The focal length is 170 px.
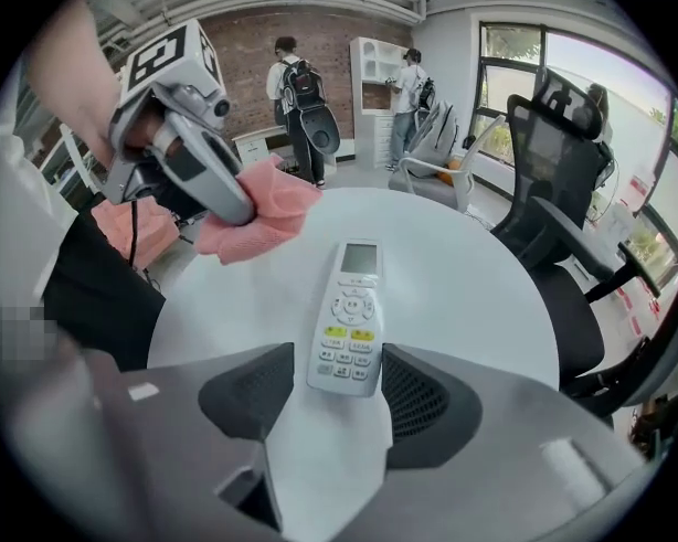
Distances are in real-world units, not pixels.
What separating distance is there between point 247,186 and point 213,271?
0.492ft

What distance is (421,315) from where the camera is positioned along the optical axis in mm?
141

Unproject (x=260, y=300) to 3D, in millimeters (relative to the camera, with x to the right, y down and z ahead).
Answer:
(-83, 32, 165)

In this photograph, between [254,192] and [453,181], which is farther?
[453,181]

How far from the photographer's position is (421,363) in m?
0.075

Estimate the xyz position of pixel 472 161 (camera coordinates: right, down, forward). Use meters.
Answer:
(0.699, -0.569, 0.631)

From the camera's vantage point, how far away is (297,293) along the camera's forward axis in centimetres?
16.8

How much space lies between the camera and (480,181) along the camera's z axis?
2035mm

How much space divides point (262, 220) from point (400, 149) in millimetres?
2750

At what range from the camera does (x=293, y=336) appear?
0.140m

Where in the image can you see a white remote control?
(348, 321)

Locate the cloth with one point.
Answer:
(265, 216)

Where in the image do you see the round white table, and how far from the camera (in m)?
[462,283], 0.156 m

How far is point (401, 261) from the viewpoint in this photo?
0.182 metres

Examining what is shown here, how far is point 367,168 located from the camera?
7.654 ft

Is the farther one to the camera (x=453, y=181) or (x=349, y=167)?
(x=349, y=167)

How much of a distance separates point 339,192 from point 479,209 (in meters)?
2.169

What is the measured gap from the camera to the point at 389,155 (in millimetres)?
2198

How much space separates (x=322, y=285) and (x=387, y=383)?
10.7cm

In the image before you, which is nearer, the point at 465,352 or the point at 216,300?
the point at 465,352
